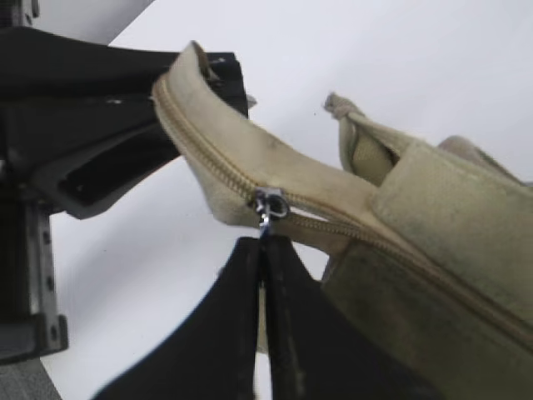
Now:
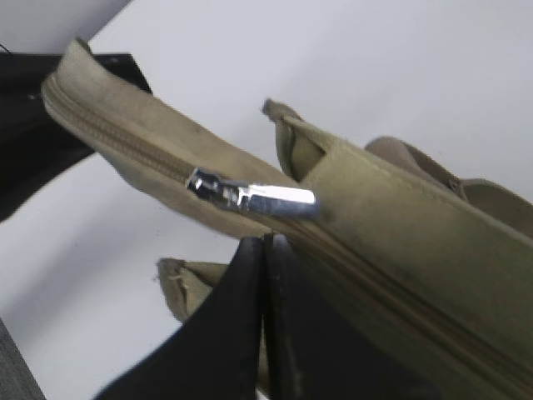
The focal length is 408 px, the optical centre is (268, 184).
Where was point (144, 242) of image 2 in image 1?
[166, 250]
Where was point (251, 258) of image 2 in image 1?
on the gripper
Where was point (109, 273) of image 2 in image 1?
[129, 282]
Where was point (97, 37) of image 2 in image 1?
[116, 40]
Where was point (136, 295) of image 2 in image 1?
[158, 305]
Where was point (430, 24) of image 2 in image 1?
[465, 28]
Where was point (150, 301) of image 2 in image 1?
[172, 311]
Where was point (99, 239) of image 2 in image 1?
[119, 246]
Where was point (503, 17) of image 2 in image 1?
out of view
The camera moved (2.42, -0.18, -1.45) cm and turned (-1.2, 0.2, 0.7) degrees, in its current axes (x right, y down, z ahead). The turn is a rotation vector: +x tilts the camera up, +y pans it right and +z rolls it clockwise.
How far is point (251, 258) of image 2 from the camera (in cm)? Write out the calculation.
In image 1: it moves with the camera, so can't triangulate
Depth by eye ≈ 10.1 cm
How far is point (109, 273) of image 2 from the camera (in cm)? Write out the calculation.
In image 1: (129, 282)
Lens distortion: small
Corrected for the turn = (129, 282) rotated by (1.2, -0.2, -0.7) degrees = (129, 275)
Disparity in x = 129 - 109 = 20 px
Pixels from centre = 129 - 268 = -139 px
Depth = (focal length × move right - pixels from centre × move ahead) / disparity = (408 × 2.42 - (-139) × (-1.45)) / 20 = (987.36 - 201.55) / 20 = 785.81 / 20 = 39.3 cm
